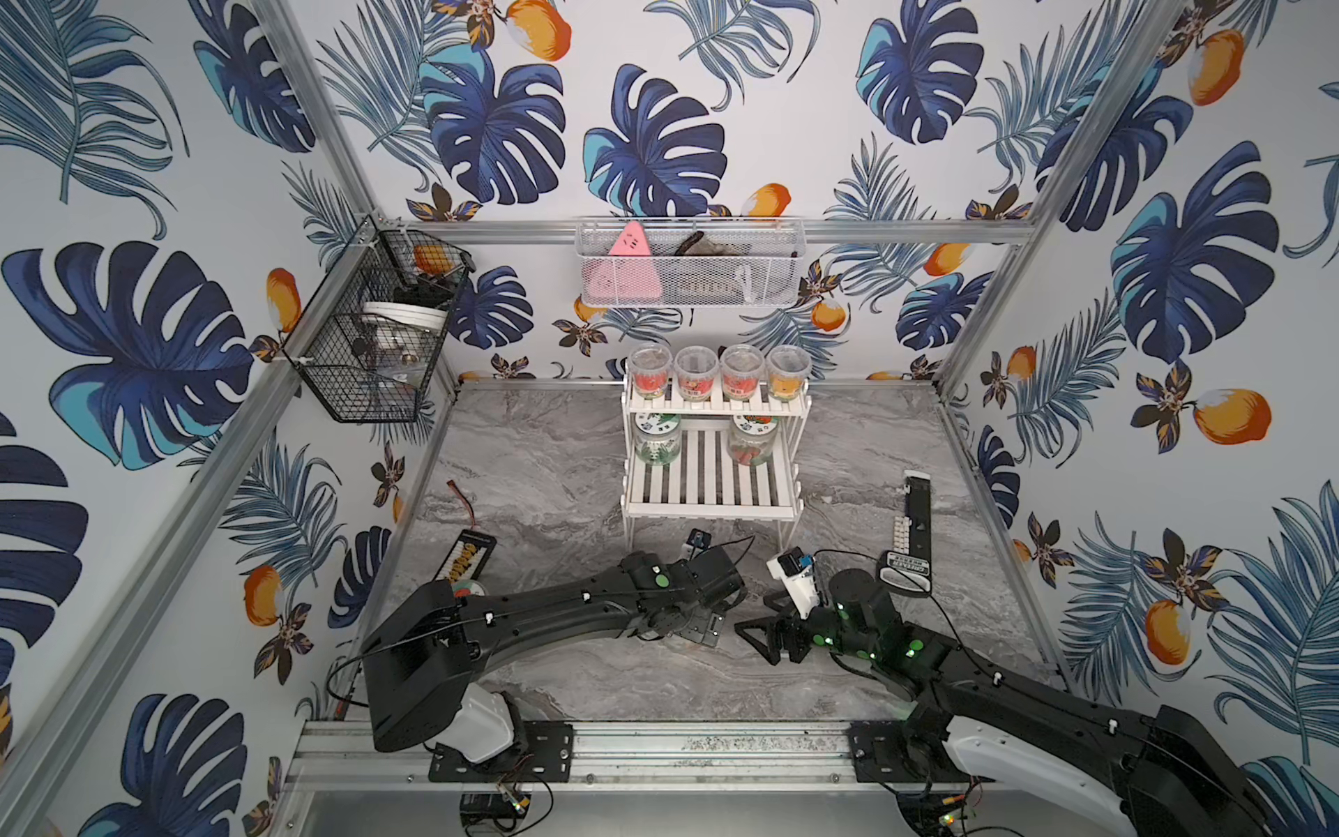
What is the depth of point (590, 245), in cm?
95.1
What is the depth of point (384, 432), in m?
1.011
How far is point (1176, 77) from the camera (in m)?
0.710
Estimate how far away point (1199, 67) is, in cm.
67.6
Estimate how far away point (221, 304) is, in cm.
63.1
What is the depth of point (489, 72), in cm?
77.5
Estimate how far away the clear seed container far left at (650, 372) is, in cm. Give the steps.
Edges: (650, 345), (650, 400)
Physical size ~ 8.6 cm
Size in pixels = 400 - 345 = 55 px
Focal length ~ 520 px
Distance = focal length * physical size / size in pixels = 520 * 8.6 / 55 = 81.3 cm
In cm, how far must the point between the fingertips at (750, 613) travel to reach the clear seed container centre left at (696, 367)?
39.0
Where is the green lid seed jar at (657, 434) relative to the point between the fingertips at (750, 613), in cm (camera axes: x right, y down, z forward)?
-14.5, -27.8, 6.3
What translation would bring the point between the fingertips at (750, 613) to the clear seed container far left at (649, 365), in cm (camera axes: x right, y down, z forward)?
-15.5, -38.3, -1.4
